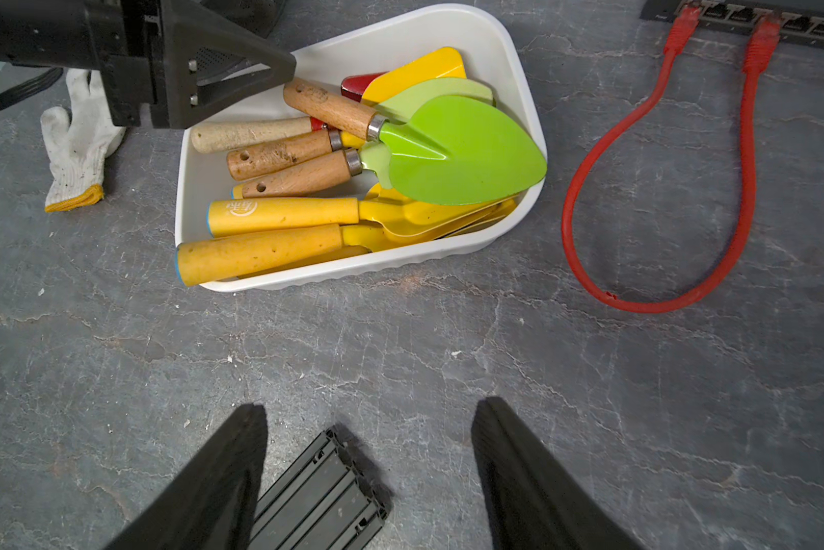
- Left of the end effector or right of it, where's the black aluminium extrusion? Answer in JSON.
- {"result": "left"}
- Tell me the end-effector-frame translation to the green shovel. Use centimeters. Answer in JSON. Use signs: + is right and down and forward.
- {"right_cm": 5.6, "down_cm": -3.2, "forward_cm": 15.4}
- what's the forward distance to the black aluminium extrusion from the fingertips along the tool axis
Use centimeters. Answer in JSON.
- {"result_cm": 6.0}
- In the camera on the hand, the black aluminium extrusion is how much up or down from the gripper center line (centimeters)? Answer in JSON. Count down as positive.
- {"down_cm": 14.2}
